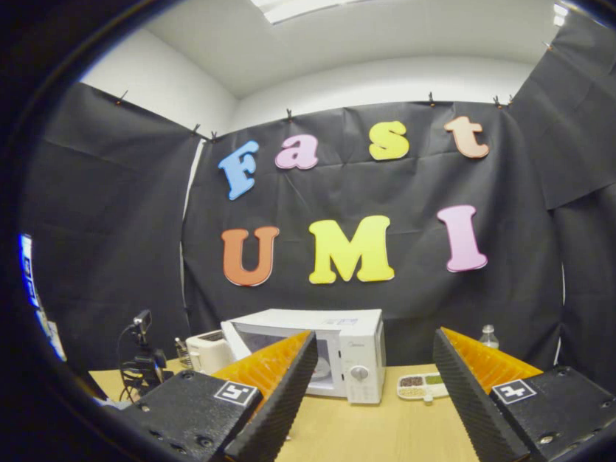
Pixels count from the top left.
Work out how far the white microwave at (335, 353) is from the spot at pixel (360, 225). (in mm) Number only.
604
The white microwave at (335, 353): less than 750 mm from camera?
yes
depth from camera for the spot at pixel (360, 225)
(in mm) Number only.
938
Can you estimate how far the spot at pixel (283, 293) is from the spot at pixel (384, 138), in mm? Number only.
908
